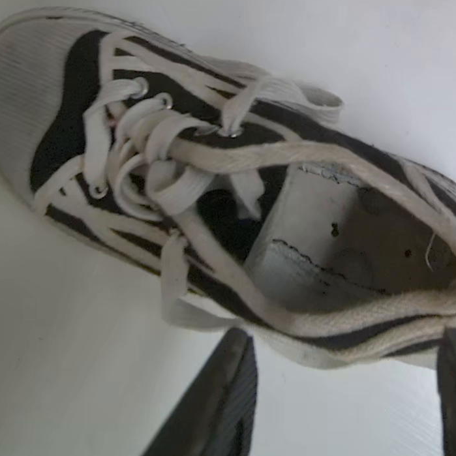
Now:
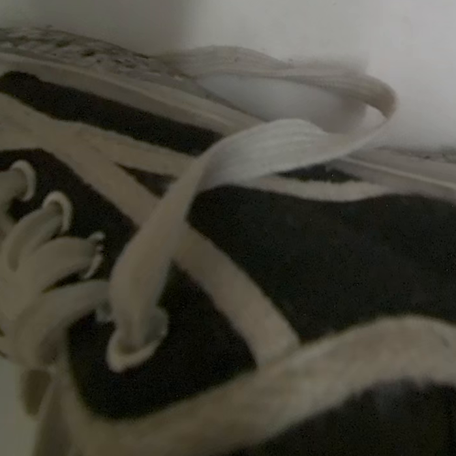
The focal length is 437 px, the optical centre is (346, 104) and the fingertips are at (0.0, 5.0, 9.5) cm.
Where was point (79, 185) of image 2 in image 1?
[181, 90]
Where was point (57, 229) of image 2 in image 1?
[163, 108]
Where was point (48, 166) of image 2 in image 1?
[161, 81]
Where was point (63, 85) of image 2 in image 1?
[161, 55]
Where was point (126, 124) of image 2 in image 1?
[208, 72]
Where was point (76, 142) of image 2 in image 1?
[181, 72]
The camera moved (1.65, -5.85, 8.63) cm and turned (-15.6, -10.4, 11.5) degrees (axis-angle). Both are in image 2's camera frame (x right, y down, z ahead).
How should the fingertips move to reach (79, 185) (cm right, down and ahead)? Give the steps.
Same point in image 1: (181, 90)
Lens distortion: small
Corrected for the turn = (181, 90) rotated by (15.6, 10.4, -11.5) degrees = (251, -3)
Disparity in y = -3 - 185 = -188 px
Pixels from centre = -3 - 104 = -107 px
Depth = (focal length × move down - pixels from centre × move ahead) / disparity = (437 × (-5.85) - (-107) × 8.63) / (-188) = (-2556.45 - (-923.41)) / (-188) = -1633.04 / (-188) = 8.7 cm
Right of the camera = (x - centre x) × depth / focal length = (79 - 346) × 8.7 / 437 = -5.3 cm
Down from the camera = (y - centre y) × depth / focal length = (185 - 104) × 8.7 / 437 = 1.6 cm
Offset = (right, down, depth) - fingertips = (-5.3, 1.6, 8.7) - (0.0, 5.0, 9.5) = (-5.3, -3.4, -0.8) cm
Between the fingers? no
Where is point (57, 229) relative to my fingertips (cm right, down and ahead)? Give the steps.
Same point in image 1: (163, 108)
Lens distortion: small
Corrected for the turn = (163, 108) rotated by (15.6, 10.4, -11.5) degrees = (240, 18)
Disparity in y = 18 - 229 = -211 px
Pixels from centre = 18 - 104 = -86 px
Depth = (focal length × move down - pixels from centre × move ahead) / disparity = (437 × (-5.85) - (-86) × 8.63) / (-211) = (-2556.45 - (-742.18)) / (-211) = -1814.27 / (-211) = 8.6 cm
Right of the camera ≈ -5.7 cm
Down from the camera ≈ 2.3 cm
Offset = (right, down, depth) - fingertips = (-5.7, 2.3, 8.6) - (0.0, 5.0, 9.5) = (-5.7, -2.7, -0.9) cm
Between the fingers? no
